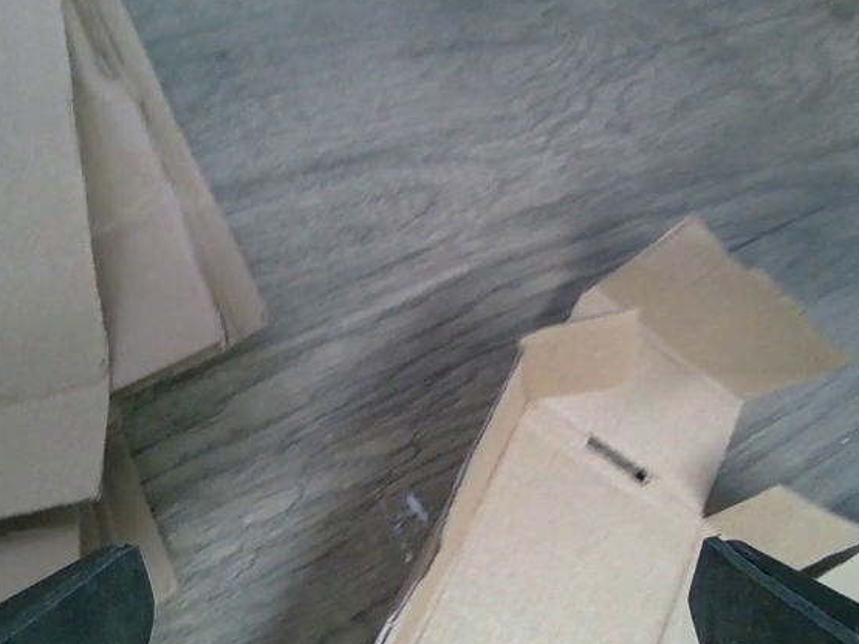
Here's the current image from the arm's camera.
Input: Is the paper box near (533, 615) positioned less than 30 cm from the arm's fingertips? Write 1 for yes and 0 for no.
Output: 1
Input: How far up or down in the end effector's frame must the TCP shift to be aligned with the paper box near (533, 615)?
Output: down 10.7 cm
